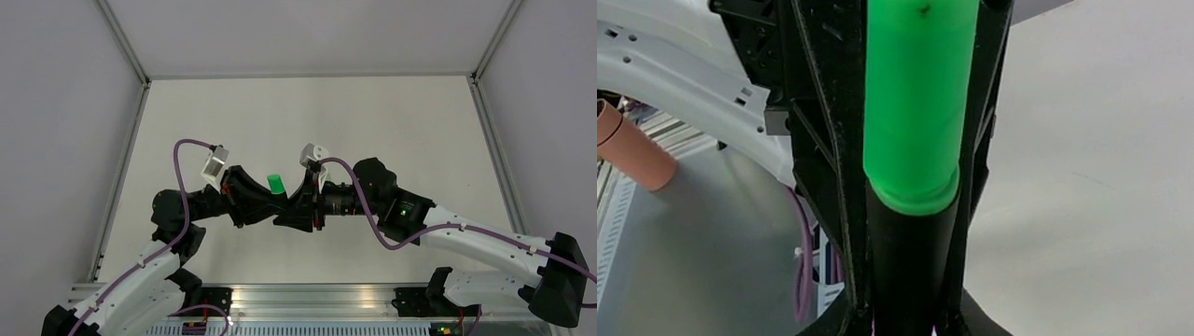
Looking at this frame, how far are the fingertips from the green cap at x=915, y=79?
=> approx. 90 mm
